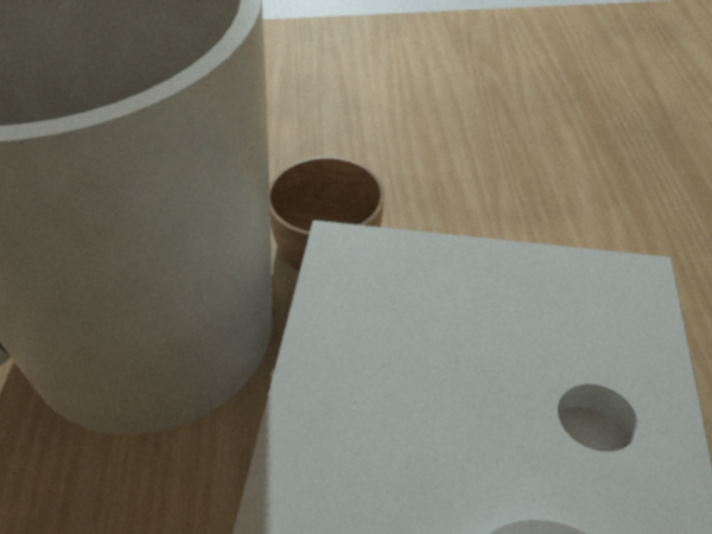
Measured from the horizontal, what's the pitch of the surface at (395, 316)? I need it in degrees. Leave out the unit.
0
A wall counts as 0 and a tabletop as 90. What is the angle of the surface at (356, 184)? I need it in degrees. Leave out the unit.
4
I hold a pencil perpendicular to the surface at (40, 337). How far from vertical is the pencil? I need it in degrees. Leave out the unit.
86
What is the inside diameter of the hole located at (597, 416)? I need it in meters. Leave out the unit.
0.02
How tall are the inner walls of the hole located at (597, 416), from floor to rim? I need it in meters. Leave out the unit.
0.01
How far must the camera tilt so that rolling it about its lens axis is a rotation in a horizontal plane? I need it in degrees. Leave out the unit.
42
